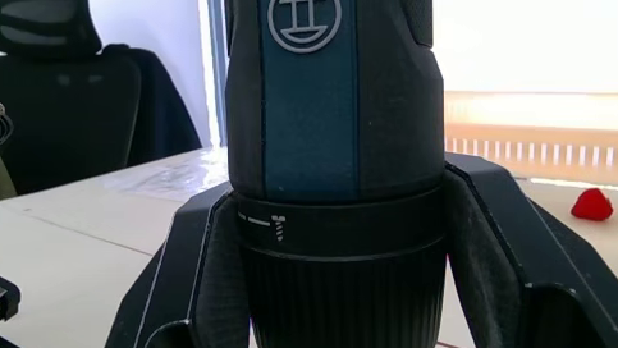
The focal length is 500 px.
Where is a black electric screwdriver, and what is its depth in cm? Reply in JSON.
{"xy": [335, 85], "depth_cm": 7.6}
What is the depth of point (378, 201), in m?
0.077
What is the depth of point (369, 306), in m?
0.081
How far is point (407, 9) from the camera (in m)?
0.076
